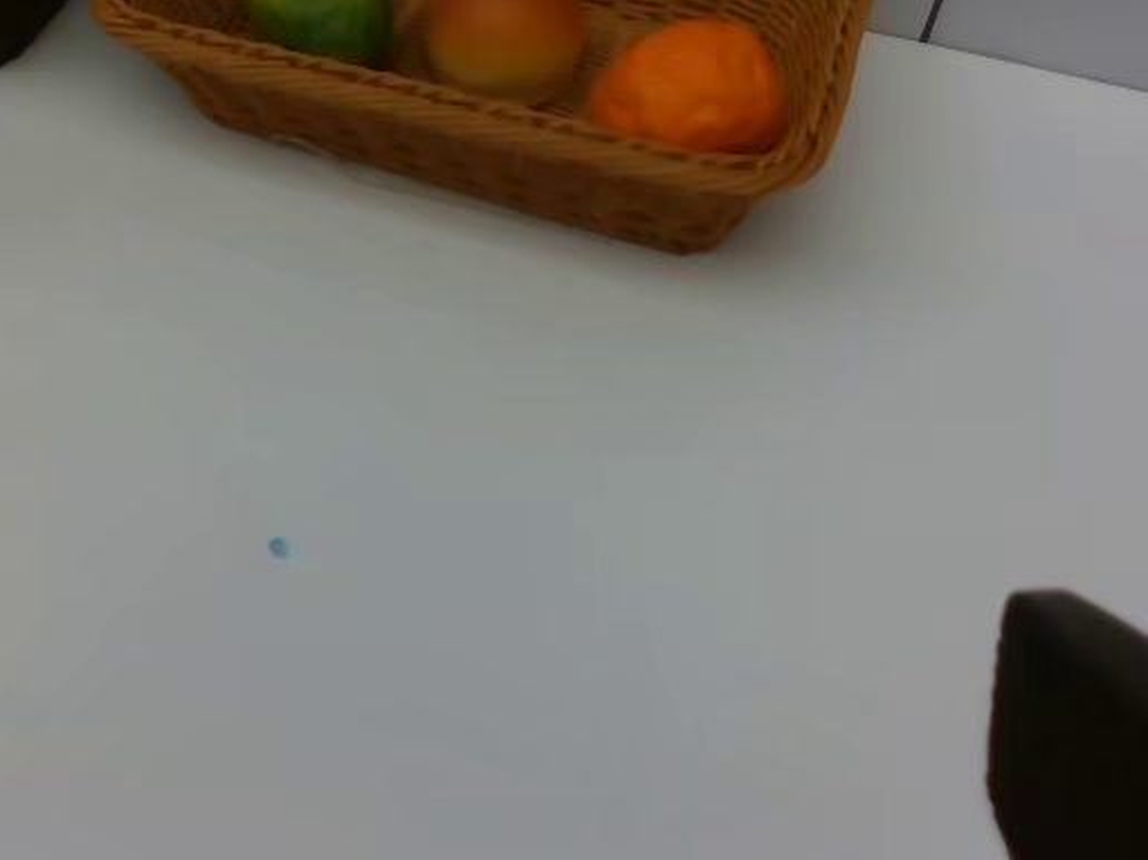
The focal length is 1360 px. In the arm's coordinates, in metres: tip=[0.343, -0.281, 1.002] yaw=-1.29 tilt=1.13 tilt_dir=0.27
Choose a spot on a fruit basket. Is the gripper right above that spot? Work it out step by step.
Fruit basket: at (486, 160)
Going straight down, the gripper lands: below the image
Gap right in the image ≈ 0.035 m
Gap up in the image ≈ 0.338 m
Image right, in the arm's axes = (cos(yaw), sin(yaw)) = (cos(-1.29), sin(-1.29)) = (0.277, -0.961)
Image up, in the arm's axes = (-sin(yaw), cos(yaw)) = (0.961, 0.277)
Move = gap right × image right + gap up × image up = 0.035 × (0.277, -0.961) + 0.338 × (0.961, 0.277) = (0.335, 0.060) m
Target = tip + move = (0.343, -0.281) + (0.335, 0.060) = (0.678, -0.221) m
Length of the move = √(0.335² + 0.060²) = 0.340 m
Lined up (within 0.02 m)? 0.340 ≥ 0.02, so no
